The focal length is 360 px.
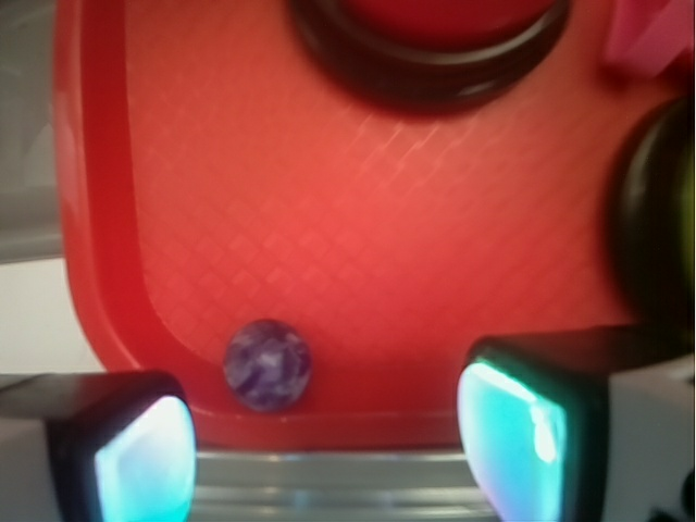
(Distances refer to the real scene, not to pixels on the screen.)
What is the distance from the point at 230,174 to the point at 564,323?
11.7 centimetres

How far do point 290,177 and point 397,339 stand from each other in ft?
0.203

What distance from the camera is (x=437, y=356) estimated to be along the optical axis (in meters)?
0.114

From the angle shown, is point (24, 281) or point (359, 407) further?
point (24, 281)

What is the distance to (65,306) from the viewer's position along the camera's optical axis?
0.416ft

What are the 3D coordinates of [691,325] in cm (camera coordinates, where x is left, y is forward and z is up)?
(-10.1, 8.9, -1.7)

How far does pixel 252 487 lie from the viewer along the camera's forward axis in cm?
11.7

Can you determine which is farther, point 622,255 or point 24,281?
point 24,281

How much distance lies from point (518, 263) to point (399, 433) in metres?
0.063

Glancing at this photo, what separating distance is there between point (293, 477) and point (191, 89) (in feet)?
0.432

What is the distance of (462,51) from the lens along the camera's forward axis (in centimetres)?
8.6

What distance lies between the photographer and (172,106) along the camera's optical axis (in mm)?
115

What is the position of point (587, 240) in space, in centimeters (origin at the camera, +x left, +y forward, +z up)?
(-8.0, 10.8, 0.8)

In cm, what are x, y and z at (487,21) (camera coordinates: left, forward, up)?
(-3.7, 7.9, 5.7)

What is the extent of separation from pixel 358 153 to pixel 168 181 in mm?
63

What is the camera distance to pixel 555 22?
0.086 meters

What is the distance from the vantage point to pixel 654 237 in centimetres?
9.2

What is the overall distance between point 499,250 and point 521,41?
58 millimetres

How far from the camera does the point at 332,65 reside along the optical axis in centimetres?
10.4

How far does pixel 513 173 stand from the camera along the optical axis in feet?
0.355
